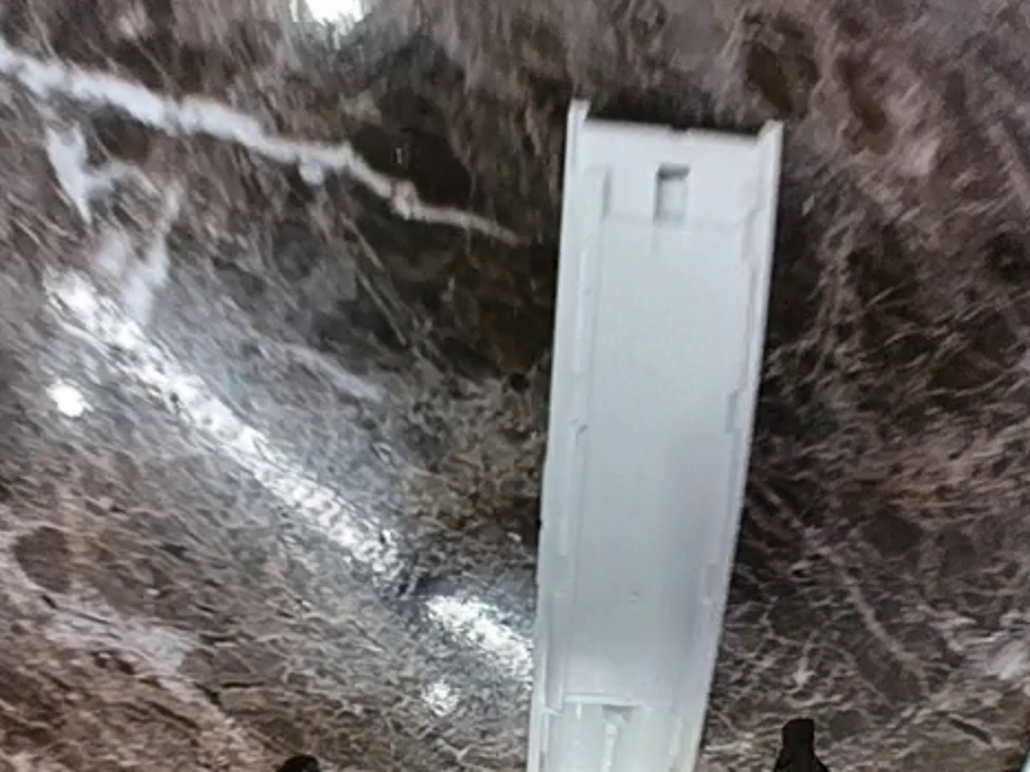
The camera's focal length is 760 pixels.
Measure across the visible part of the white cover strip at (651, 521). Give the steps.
Real size ≈ 2.9 cm
Opposite edges: (542, 514), (738, 528)
Size in pixels = √((738 − 542)² + (528 − 514)²) = 196 px
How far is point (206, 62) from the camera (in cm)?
11.5
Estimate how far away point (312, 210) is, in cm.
12.1
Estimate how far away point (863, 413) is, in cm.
12.8
